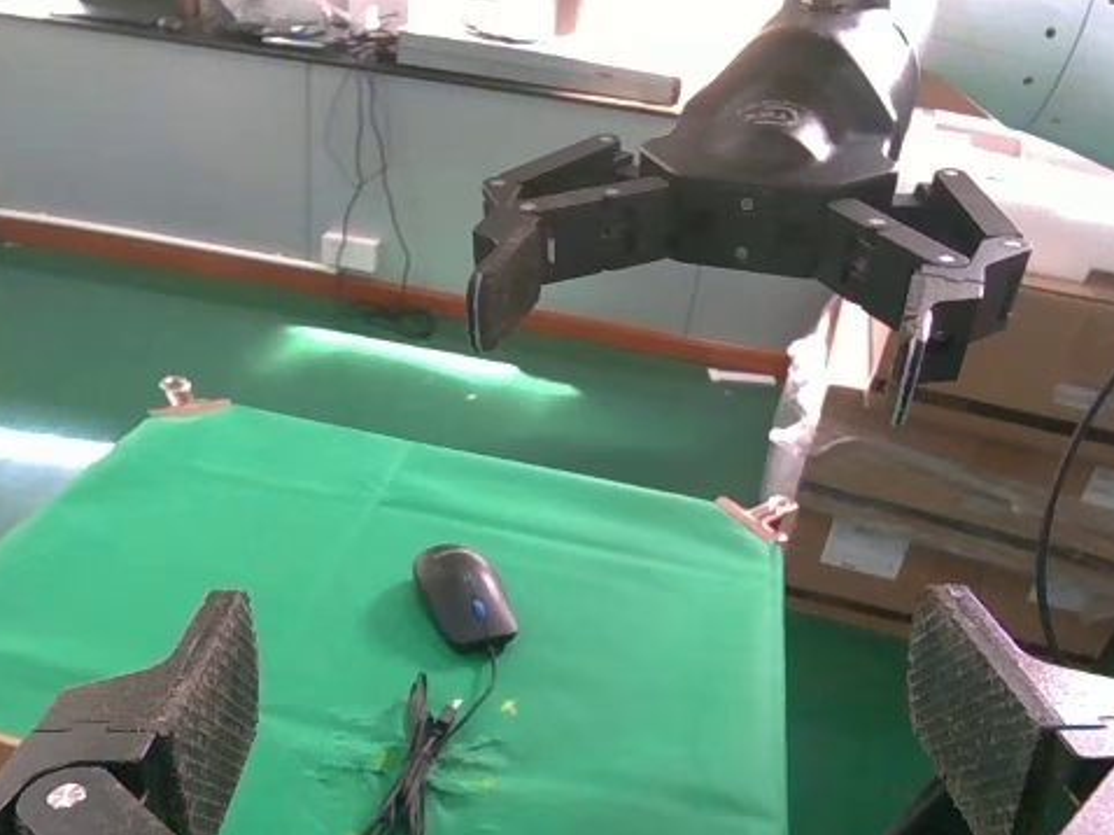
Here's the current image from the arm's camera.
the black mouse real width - 2in
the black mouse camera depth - 29in
